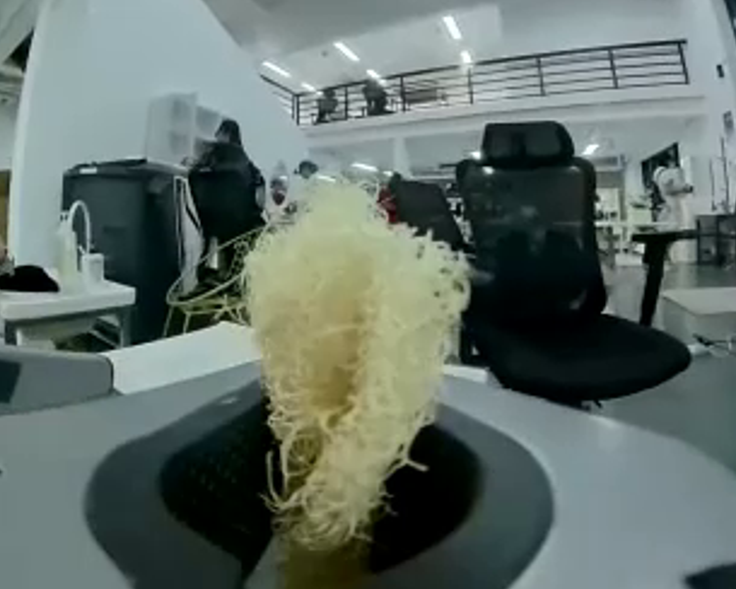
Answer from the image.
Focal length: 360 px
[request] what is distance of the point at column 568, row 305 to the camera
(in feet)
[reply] About 3.9 feet.
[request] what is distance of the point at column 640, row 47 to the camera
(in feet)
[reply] About 13.0 feet.
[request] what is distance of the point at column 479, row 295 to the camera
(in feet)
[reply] About 3.3 feet.
